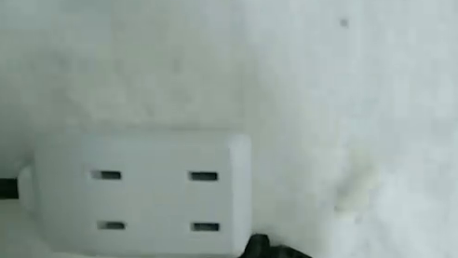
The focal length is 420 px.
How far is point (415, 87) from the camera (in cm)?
11.6
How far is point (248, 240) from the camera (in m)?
0.13
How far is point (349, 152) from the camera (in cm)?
12.2
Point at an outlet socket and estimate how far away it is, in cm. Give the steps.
Location: (141, 197)
Edges: (19, 194), (251, 194)
Apparent size = 251 - 19 = 232 px
Real size: about 6.8 cm
Depth = focal length * real size / apparent size = 420 * 6.8 / 232 = 12.3 cm
